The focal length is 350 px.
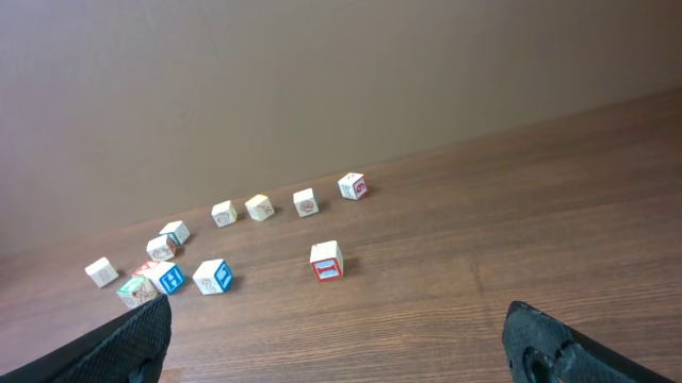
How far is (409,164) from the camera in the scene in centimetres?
57.6

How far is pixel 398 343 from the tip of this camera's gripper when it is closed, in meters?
0.221

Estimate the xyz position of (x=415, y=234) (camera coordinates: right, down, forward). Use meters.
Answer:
(0.092, 0.052, 0.410)

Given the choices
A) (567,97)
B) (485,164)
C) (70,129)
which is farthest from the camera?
(70,129)

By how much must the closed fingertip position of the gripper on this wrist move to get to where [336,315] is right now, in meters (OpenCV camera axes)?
(-0.001, 0.087, 0.241)

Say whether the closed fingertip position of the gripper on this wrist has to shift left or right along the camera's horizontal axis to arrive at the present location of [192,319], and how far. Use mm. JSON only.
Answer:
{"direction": "left", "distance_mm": 166}

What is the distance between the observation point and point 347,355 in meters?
0.293

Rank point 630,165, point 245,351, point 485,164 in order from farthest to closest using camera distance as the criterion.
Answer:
point 485,164 > point 630,165 > point 245,351

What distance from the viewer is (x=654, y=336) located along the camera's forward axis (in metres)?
0.233

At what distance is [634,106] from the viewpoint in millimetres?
517

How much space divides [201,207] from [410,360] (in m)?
0.530

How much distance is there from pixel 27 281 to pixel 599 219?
889 mm

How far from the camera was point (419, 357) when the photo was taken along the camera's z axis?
271 millimetres

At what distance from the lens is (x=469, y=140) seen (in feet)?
1.925

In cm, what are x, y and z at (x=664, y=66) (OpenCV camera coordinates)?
(49.4, -18.8, 51.9)

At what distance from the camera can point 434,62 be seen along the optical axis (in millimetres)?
537

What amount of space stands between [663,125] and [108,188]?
3.029ft

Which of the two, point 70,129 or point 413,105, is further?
point 70,129

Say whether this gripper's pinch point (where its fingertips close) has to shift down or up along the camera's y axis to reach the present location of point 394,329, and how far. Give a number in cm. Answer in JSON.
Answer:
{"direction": "down", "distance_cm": 8.7}

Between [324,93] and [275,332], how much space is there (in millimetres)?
382

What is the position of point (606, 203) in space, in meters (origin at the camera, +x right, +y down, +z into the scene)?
(0.281, 0.014, 0.357)

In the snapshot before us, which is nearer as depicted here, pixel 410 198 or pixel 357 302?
pixel 357 302

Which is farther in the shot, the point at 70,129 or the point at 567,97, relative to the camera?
the point at 70,129

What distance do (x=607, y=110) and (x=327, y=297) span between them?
519mm

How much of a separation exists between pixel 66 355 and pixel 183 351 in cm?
34.0

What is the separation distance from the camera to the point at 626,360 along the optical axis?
63mm

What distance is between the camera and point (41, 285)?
1.957ft
